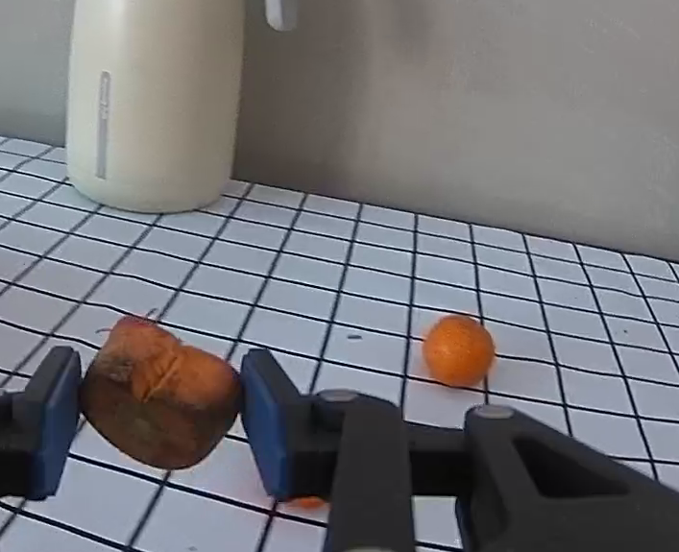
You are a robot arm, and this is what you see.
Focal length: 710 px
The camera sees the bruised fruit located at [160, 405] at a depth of 125mm.
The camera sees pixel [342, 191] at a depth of 650mm.
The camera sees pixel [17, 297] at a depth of 397mm.
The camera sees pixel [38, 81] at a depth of 641mm.
